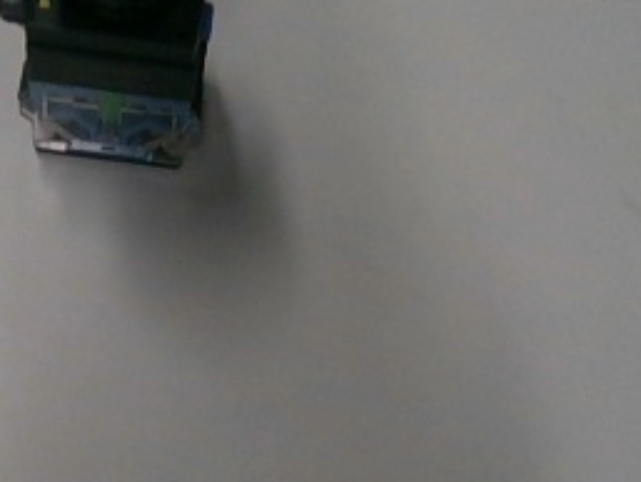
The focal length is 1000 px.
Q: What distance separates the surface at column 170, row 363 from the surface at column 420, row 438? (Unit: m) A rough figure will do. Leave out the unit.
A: 0.05
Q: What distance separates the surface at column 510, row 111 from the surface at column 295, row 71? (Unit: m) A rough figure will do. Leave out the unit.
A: 0.05
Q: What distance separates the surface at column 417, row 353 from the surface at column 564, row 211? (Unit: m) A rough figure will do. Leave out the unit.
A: 0.05
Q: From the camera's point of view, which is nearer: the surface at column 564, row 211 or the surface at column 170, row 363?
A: surface at column 170, row 363
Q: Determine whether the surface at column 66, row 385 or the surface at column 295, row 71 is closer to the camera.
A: surface at column 66, row 385
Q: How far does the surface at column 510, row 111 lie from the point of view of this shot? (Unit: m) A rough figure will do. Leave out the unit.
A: 0.24
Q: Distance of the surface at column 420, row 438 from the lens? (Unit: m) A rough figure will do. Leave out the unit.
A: 0.20
